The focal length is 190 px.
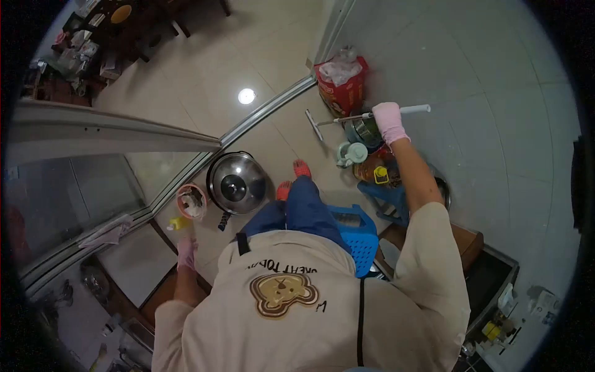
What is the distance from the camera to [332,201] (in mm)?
1417

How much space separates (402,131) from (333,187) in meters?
0.966

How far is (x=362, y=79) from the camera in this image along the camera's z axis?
33.22 inches

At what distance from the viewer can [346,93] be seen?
36.37 inches

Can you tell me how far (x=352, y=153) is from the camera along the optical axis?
100.7 cm

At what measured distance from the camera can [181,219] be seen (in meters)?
1.110

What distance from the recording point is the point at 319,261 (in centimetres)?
35.6

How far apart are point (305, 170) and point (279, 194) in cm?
23.7

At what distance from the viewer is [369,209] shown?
4.481 feet

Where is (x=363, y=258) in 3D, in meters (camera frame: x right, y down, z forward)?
(0.358, 0.392, 0.914)

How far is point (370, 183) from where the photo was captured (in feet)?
4.156

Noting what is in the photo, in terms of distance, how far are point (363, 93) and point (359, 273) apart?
3.379 feet

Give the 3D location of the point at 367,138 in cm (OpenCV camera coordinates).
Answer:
(41.2, -26.6, 102.5)

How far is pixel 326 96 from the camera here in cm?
99.8

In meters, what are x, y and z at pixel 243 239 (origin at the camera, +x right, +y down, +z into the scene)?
(-0.123, 0.129, 0.421)

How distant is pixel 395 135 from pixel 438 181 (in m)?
0.647

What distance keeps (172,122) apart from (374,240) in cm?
222.3
